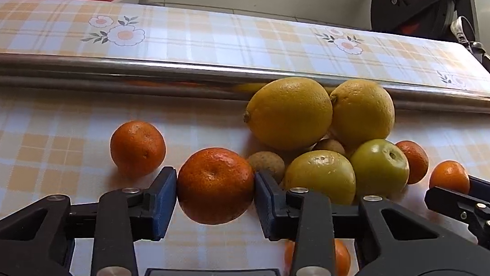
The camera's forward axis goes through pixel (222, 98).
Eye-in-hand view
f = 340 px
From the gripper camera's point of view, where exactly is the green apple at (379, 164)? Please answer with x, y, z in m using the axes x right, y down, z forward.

(0.113, 0.047, 0.209)

